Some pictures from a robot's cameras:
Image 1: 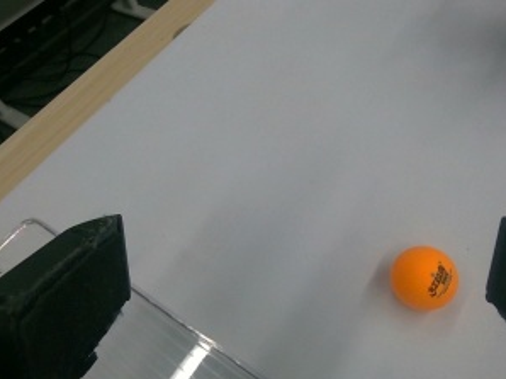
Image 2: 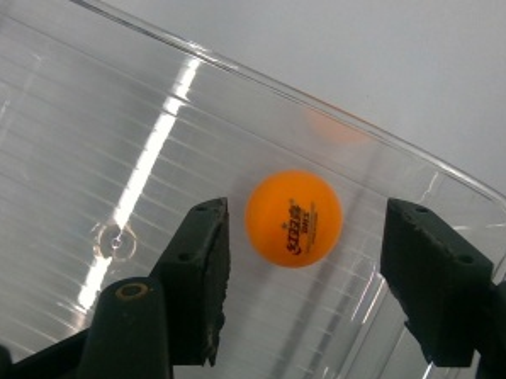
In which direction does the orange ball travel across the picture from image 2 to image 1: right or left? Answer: right
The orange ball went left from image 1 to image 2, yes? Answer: yes
